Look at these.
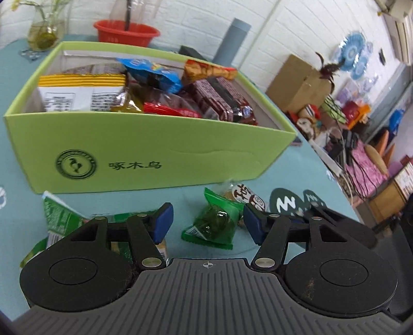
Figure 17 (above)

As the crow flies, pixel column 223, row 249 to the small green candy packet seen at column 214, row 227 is 0.033 meters.
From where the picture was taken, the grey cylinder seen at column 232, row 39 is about 0.478 meters away.
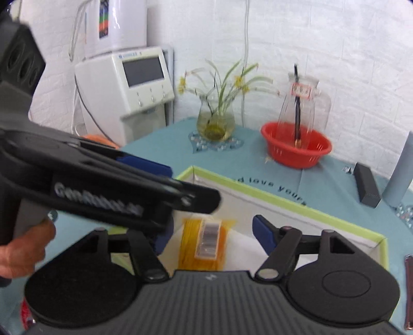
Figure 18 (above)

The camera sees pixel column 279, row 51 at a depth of 0.440 meters.
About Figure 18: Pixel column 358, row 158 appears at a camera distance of 0.446 meters.
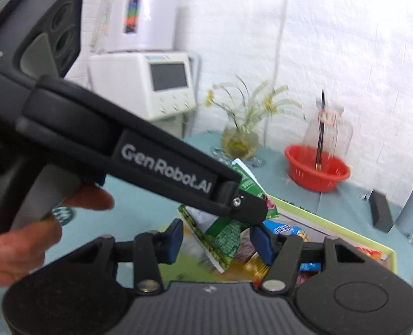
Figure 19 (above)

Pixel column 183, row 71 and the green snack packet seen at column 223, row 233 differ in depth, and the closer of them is the green snack packet seen at column 223, row 233.
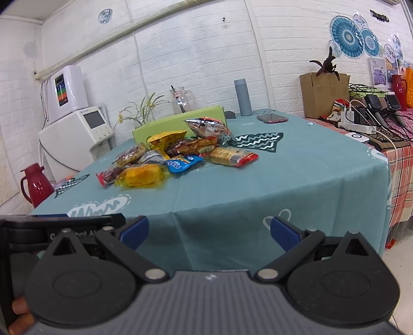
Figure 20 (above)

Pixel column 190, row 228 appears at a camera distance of 0.256 meters.
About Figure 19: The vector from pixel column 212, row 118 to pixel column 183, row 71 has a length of 0.204 meters.
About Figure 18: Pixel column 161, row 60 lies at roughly 0.613 meters from the camera.
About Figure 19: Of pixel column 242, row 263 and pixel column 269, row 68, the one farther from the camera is pixel column 269, row 68.
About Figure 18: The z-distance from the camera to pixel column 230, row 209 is 0.260 meters.
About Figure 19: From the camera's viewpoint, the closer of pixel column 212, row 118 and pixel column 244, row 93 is pixel column 244, row 93.
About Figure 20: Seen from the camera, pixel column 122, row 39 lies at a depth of 0.856 meters.
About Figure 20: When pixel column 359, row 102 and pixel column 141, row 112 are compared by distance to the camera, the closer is pixel column 359, row 102.
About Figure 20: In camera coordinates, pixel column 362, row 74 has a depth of 0.897 meters.
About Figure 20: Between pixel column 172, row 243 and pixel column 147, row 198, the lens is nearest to pixel column 172, row 243.
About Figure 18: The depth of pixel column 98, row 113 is 0.658 meters.
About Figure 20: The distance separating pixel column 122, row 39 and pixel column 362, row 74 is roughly 1.581 meters.
